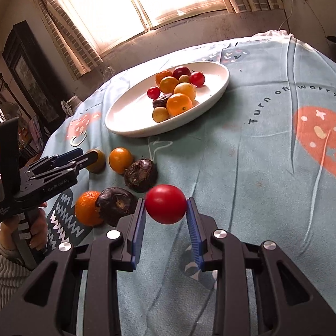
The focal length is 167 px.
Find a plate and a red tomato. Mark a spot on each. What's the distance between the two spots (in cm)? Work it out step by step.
Plate: pixel (126, 124), depth ≈ 31.1 cm
Red tomato: pixel (166, 204), depth ≈ 10.7 cm
Offset in the image plane ≈ 12.5 cm
Depth offset = 31.1 - 10.7 = 20.4 cm
Total distance = sqrt(offset in the image plane^2 + depth offset^2) = sqrt(12.5^2 + 20.4^2) = 23.9 cm
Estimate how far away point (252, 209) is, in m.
0.12
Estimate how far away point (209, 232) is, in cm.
8.0
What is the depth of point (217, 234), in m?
0.07
